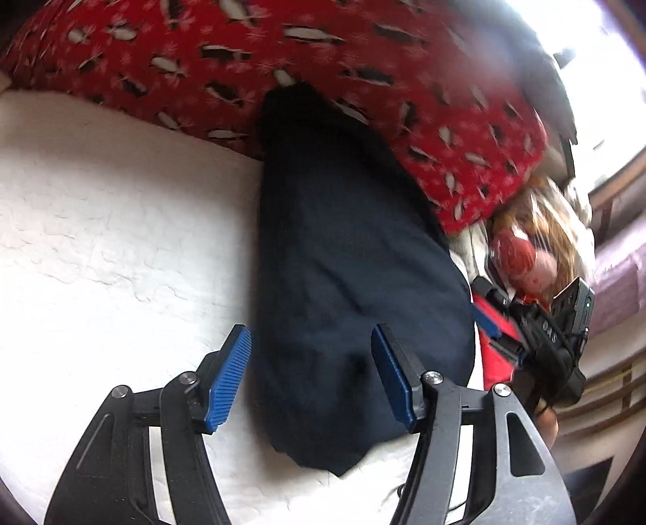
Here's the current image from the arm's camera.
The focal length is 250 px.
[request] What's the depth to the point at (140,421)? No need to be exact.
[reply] 5 cm
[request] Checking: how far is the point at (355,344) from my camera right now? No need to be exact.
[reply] 13 cm
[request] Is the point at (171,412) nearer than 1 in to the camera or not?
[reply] nope
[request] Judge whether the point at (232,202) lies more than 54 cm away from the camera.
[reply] nope
